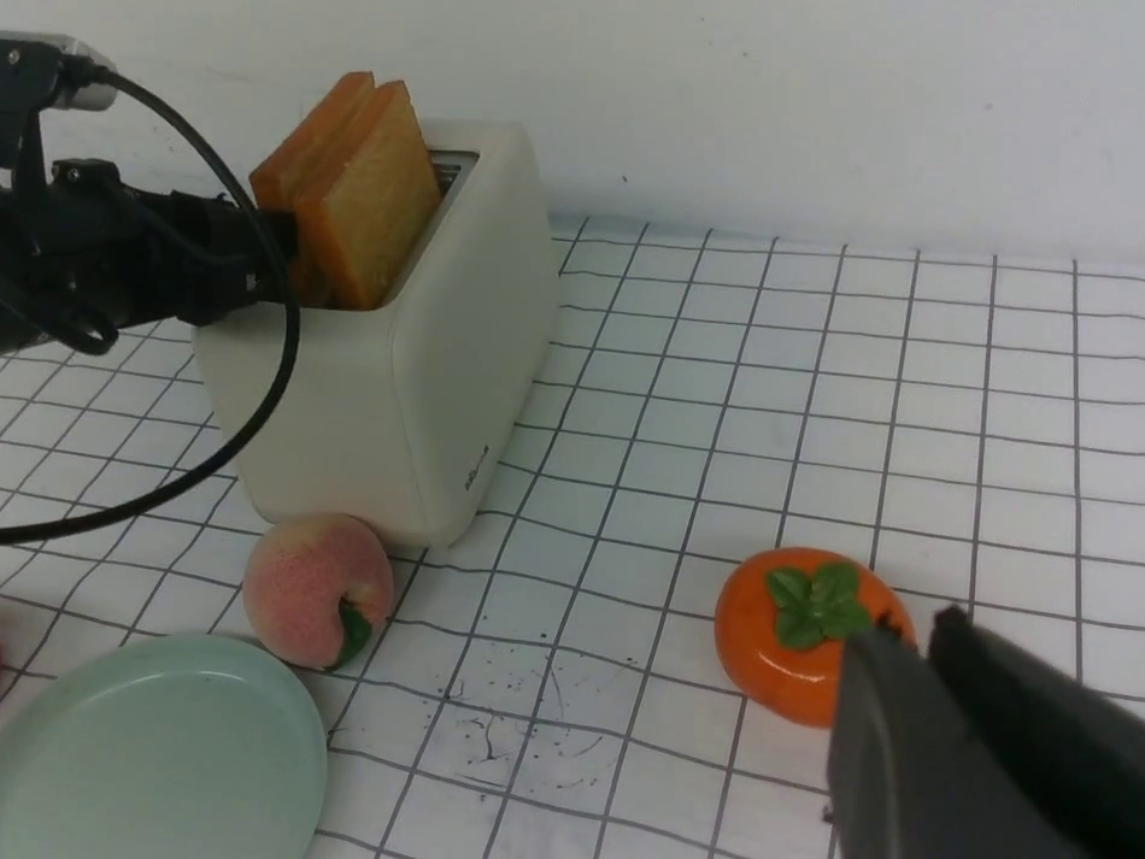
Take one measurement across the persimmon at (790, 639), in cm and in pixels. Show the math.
Physical span ≈ 8.0 cm
Opposite edges: (738, 688), (867, 568)
Apparent span = √((867 − 738)² + (688 − 568)²) = 176 px
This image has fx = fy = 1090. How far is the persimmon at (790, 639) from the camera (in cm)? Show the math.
Depth = focal length × physical span / apparent span = 1090 × 8.0 / 176 = 49.5 cm
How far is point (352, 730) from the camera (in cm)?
54.9
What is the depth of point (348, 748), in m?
0.541
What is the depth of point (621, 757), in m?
0.512
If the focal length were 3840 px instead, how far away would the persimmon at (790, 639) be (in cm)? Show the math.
Depth = focal length × physical span / apparent span = 3840 × 8.0 / 176 = 174.5 cm
